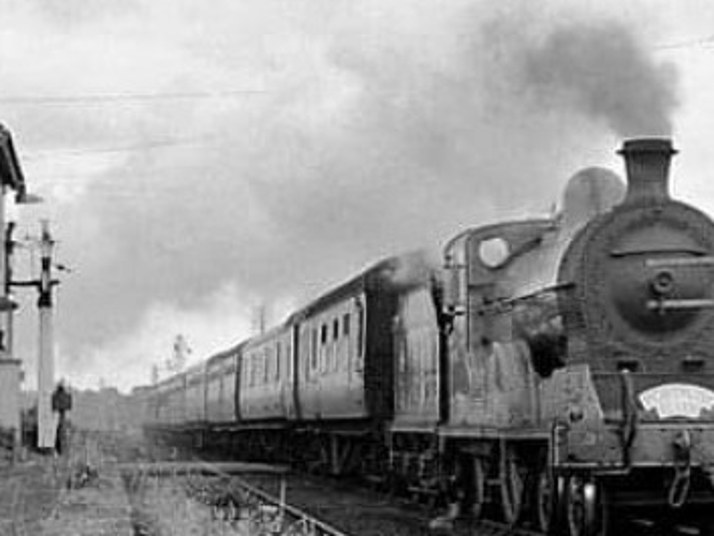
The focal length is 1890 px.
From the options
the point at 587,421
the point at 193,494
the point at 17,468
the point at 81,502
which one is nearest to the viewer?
the point at 587,421

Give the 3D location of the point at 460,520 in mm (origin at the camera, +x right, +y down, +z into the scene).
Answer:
(1176, 2877, 21525)

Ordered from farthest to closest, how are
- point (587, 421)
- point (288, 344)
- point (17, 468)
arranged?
point (288, 344) → point (17, 468) → point (587, 421)

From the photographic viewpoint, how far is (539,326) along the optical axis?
17.6 m

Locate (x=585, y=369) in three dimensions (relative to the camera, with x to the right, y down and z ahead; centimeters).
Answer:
(196, 87, 1614)

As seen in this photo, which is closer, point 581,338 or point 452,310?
point 581,338

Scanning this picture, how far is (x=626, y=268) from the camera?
1641 cm

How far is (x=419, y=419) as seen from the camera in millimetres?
22952

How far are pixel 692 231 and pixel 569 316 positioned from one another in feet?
4.40

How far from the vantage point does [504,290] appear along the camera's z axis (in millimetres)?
19141

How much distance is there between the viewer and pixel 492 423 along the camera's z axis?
18509 millimetres

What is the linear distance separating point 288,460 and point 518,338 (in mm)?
23672

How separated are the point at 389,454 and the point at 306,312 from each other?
23.7 ft

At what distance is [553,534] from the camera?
18.4 metres

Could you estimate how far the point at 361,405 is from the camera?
27.8m

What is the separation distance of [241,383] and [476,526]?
87.5ft

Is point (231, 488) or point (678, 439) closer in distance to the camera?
point (678, 439)

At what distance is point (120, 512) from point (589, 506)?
4307 mm

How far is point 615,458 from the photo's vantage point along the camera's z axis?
51.7ft

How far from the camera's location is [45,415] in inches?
1652

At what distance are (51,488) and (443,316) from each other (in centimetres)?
524

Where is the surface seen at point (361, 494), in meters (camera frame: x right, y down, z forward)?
(0.06, 3.36, 28.14)
